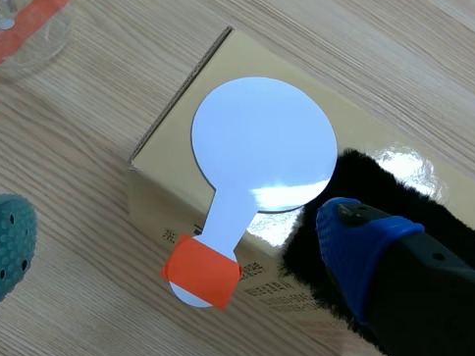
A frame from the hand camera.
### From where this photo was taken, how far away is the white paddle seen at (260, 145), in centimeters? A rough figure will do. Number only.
18

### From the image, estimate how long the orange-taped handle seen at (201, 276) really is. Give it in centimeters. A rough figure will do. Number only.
3

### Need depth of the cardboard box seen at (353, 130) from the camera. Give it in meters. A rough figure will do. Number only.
0.19

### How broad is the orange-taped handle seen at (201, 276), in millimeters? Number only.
20

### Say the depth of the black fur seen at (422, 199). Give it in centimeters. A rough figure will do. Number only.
18

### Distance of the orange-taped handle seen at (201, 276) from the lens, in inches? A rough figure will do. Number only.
6

